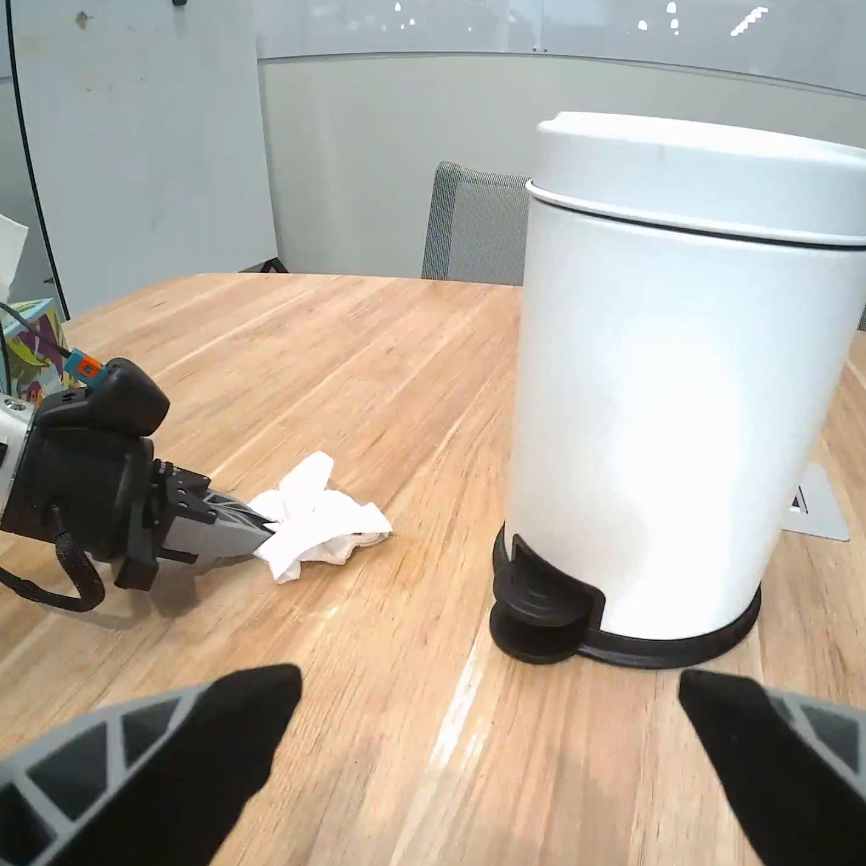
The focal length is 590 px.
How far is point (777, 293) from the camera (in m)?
0.214
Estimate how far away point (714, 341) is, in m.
0.229
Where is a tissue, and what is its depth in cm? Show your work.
Location: (319, 526)
Opposite edges: (265, 561), (348, 496)
Size in the image = √((348 - 265)² + (561 - 496)²) = 105 px
True size ≈ 7.3 cm
Depth = focal length × true size / size in the image = 590 × 7.3 / 105 = 41.0 cm
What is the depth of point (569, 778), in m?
0.282
